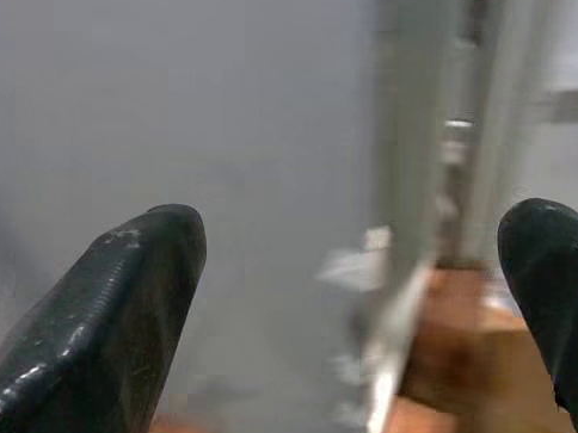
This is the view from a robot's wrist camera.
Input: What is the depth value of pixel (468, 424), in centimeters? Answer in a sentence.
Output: Pixel (468, 424) sits 88.5 centimeters from the camera.
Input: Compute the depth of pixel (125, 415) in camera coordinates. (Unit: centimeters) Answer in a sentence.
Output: The distance between the lens and pixel (125, 415) is 7.1 centimeters.
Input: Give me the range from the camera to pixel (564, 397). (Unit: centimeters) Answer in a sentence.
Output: Relative to the camera, pixel (564, 397) sits at a depth of 7.4 centimeters.
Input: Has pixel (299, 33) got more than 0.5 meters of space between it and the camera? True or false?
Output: false
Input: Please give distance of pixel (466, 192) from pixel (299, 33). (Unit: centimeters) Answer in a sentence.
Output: The 3D distance between pixel (466, 192) and pixel (299, 33) comes to 68.2 centimeters.
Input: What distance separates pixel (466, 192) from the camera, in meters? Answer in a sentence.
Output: From the viewpoint of this photo, pixel (466, 192) is 0.832 meters away.
